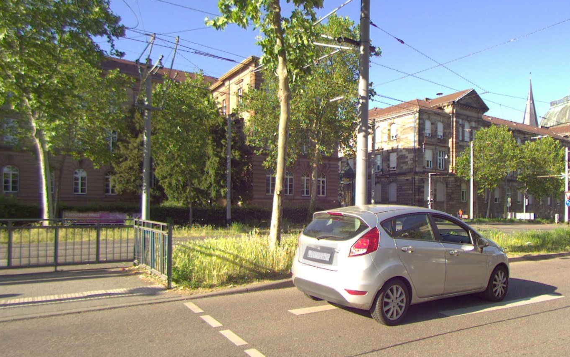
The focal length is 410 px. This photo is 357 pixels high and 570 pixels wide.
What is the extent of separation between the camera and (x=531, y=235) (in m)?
14.8

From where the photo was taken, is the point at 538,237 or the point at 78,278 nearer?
the point at 78,278

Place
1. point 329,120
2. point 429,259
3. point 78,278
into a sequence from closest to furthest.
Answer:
point 429,259, point 78,278, point 329,120

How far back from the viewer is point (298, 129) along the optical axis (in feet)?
119

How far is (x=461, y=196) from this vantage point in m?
61.2

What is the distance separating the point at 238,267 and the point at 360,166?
4.09 meters

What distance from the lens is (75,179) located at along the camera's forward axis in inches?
2036

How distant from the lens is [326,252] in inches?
184

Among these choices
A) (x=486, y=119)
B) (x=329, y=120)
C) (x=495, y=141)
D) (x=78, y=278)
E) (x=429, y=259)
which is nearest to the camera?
(x=429, y=259)

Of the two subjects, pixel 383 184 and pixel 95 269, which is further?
pixel 383 184

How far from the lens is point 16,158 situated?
150 feet

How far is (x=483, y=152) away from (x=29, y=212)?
167ft

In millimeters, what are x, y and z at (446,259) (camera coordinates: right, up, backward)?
(2261, -1090, -5544)

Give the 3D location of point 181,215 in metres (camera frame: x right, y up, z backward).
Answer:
(-7.16, -2.55, -29.57)

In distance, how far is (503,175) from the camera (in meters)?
56.4

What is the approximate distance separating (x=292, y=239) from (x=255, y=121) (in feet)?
102

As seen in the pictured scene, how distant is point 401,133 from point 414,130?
2.50m

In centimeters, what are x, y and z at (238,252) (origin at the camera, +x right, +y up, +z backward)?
(-85, -134, -777)

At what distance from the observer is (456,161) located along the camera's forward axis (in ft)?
183

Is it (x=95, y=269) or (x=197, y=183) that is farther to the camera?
(x=197, y=183)

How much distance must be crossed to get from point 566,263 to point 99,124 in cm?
2349

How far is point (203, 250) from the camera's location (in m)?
8.67

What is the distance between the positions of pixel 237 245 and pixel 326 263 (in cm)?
446
